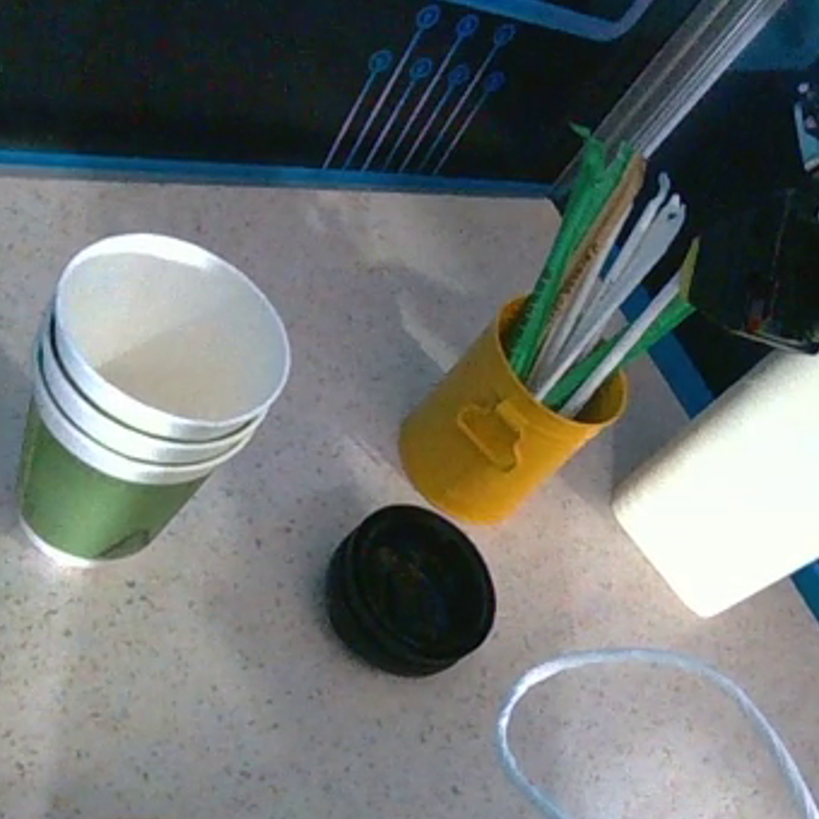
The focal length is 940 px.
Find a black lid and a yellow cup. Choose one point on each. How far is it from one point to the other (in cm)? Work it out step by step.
Black lid: pixel (408, 584), depth ≈ 50.8 cm
Yellow cup: pixel (482, 444), depth ≈ 53.4 cm
Gap across the image ≈ 8.7 cm
Depth gap = 53.4 − 50.8 = 2.6 cm
Straight-line distance = √(gap across the image² + depth gap²) = √(8.7² + 2.6²) = 9.1 cm
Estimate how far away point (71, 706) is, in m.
0.402
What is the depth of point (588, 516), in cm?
66.5
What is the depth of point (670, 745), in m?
0.599
